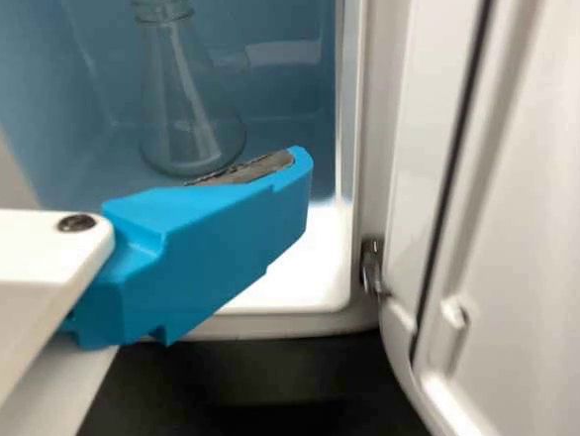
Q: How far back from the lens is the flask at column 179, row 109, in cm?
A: 37.0
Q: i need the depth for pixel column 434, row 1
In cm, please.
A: 13.7
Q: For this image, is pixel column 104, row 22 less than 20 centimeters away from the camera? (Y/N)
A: N
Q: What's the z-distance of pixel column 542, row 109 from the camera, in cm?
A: 12.3
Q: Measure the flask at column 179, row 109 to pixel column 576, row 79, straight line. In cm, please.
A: 31.3
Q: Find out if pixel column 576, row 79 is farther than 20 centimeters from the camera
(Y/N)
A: N
